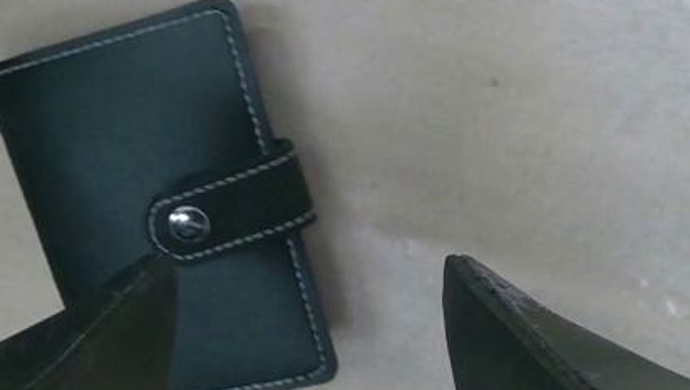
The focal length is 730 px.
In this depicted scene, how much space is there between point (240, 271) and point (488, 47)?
85mm

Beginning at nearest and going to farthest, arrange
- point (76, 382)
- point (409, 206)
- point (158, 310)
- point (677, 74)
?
point (76, 382)
point (158, 310)
point (677, 74)
point (409, 206)

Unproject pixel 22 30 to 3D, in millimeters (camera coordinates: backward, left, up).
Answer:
(-203, 93, 47)

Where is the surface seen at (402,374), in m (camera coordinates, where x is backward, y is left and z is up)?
(-0.213, -0.016, -0.051)

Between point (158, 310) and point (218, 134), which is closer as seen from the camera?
point (158, 310)

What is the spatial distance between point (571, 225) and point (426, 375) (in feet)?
0.196

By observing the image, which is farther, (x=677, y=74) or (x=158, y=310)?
(x=677, y=74)

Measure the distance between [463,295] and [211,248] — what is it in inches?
2.96

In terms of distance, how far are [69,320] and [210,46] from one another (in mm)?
93

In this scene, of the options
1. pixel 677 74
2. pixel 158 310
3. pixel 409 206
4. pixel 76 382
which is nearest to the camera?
pixel 76 382

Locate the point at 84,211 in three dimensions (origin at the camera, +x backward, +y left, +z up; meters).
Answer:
(-0.192, 0.070, -0.004)

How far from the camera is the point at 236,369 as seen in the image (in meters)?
0.198

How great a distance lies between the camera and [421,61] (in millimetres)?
186

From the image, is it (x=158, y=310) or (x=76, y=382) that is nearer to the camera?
(x=76, y=382)

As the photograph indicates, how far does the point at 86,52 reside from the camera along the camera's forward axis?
18.1 centimetres

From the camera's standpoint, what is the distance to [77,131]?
18.6cm

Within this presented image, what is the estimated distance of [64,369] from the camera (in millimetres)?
84

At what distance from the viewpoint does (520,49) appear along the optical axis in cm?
18.1

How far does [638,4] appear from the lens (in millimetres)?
174

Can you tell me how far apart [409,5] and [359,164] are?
0.044 metres

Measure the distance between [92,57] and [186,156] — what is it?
1.36 inches

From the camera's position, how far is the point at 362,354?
0.213 meters

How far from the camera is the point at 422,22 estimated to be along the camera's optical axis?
0.602 feet
